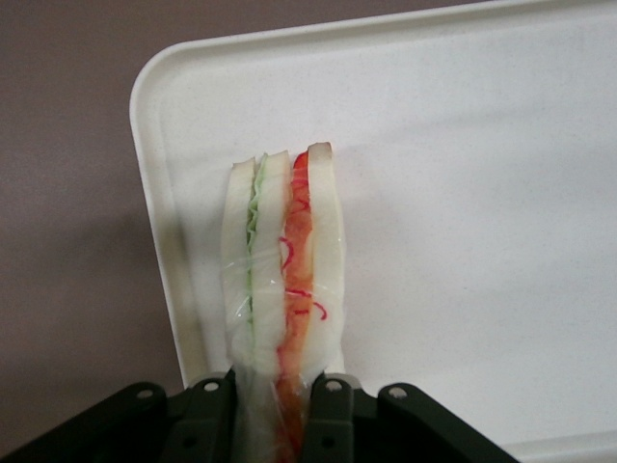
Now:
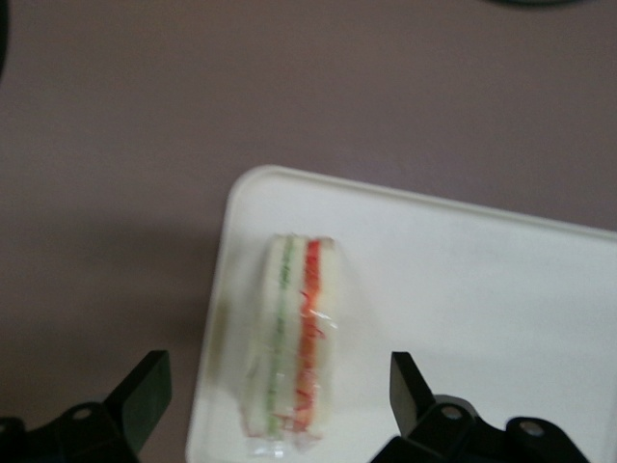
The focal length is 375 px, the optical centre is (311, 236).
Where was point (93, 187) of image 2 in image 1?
out of view
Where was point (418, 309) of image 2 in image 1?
[467, 196]
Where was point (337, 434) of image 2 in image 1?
hidden
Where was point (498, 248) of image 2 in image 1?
[571, 61]
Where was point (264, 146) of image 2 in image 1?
[153, 20]
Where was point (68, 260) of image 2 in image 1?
out of view
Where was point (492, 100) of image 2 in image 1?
out of view
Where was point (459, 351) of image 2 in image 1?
[546, 241]
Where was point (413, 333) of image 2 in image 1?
[469, 235]
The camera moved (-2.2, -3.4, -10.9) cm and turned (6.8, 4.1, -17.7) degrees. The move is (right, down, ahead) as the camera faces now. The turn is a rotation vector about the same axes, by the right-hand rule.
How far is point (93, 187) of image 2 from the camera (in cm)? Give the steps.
Same point in image 1: out of view, so can't triangulate
Estimated depth ≈ 29.6 cm
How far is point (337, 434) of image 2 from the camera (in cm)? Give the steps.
Same point in image 1: hidden, so can't triangulate
Estimated depth ≈ 31.6 cm
